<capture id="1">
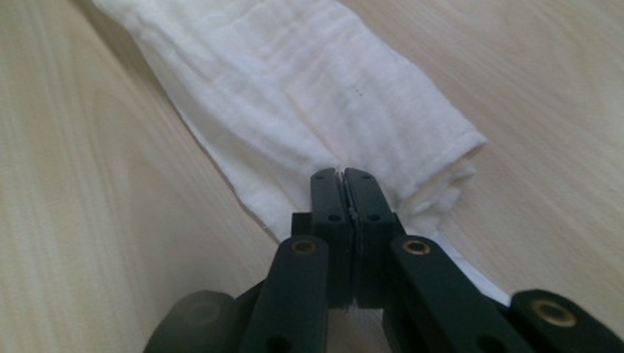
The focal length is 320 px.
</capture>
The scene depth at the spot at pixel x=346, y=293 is 78mm.
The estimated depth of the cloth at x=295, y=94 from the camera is 122mm.
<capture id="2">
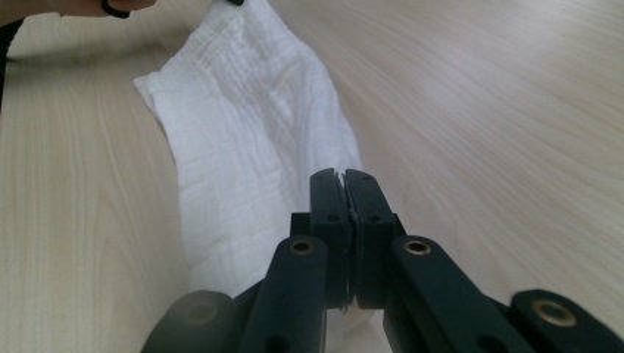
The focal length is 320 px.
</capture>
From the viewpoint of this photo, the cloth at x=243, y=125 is 244mm away.
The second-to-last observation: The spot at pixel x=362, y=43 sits 128mm from the camera.
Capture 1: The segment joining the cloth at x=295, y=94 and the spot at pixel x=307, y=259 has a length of 73mm.
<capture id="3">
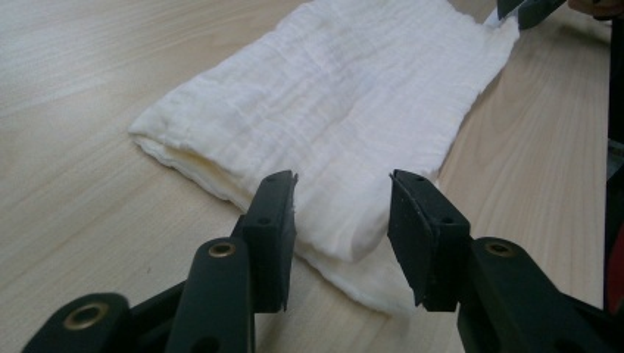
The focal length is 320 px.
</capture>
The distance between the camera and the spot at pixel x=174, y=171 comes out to 144mm.
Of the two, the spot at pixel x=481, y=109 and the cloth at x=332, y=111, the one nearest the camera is the cloth at x=332, y=111.
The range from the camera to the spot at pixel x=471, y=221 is 158mm.
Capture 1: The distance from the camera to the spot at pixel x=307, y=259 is 67mm.
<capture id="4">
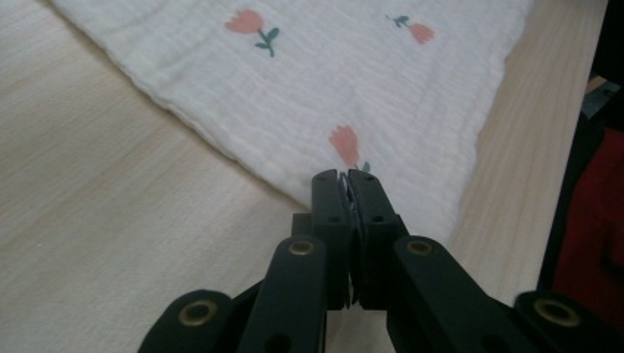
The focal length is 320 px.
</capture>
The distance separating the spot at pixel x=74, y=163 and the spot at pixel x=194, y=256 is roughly 51mm.
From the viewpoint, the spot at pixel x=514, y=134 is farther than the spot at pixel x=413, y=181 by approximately 25mm.
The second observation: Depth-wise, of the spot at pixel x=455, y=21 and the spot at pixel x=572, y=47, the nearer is the spot at pixel x=572, y=47.
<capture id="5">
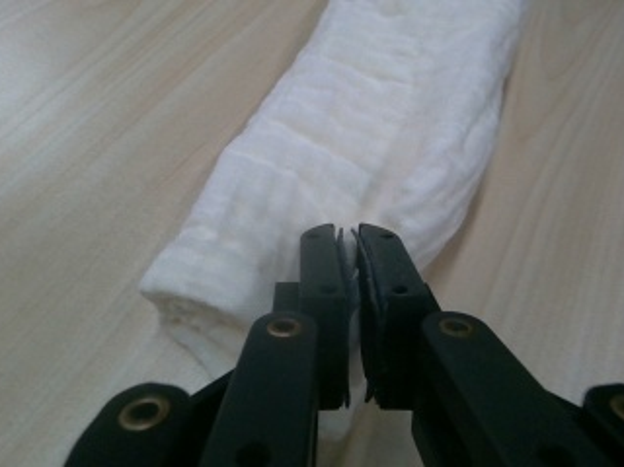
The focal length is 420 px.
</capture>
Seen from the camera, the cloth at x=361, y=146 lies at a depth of 134mm.
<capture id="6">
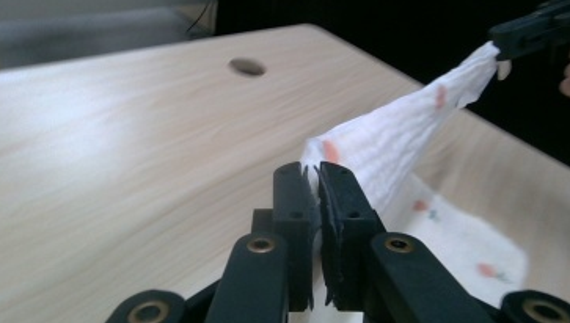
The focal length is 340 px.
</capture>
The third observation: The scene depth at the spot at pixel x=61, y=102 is 155mm.
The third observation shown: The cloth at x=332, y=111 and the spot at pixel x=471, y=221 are 91mm apart.
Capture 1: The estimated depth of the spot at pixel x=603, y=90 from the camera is 129mm.
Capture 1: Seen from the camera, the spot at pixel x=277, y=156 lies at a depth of 103mm.
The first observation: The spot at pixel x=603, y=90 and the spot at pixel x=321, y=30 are 118mm apart.
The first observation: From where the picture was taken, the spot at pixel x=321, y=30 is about 133mm away.
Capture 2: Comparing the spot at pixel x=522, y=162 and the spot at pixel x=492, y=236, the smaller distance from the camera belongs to the spot at pixel x=492, y=236.
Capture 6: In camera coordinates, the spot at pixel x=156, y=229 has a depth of 235mm.
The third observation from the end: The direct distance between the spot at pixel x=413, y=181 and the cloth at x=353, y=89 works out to 49mm.
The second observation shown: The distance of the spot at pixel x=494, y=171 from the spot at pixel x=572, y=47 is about 175mm.
